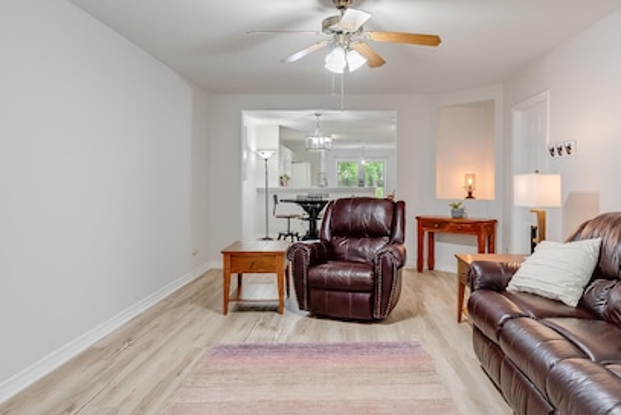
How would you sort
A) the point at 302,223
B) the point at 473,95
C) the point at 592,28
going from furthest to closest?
1. the point at 302,223
2. the point at 473,95
3. the point at 592,28

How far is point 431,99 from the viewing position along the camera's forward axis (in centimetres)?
571

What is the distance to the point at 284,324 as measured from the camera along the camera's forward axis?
3.66 meters

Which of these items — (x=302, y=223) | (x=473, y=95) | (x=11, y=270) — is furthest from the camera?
(x=302, y=223)

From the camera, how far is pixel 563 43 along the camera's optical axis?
3.54m

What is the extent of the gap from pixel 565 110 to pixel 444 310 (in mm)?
2105

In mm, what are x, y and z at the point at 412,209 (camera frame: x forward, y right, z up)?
(5853, 1448, -21)

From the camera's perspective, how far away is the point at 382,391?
244 cm

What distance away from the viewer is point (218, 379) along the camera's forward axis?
8.72 ft

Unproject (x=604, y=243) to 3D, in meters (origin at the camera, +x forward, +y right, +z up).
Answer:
(2.45, 1.78, -0.21)

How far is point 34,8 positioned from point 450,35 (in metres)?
2.98

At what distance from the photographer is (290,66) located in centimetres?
444

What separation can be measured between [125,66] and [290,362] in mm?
2835

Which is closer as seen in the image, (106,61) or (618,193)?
(618,193)

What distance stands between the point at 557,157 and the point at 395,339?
225cm

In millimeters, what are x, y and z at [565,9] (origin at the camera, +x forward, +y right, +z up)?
(2840, 1825, 1413)

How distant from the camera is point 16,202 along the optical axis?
8.46 ft

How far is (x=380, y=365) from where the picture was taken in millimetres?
2788

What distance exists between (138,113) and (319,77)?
203cm

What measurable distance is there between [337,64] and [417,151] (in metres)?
3.08

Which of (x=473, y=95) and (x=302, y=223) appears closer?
(x=473, y=95)

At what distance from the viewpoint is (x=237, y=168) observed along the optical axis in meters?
5.93
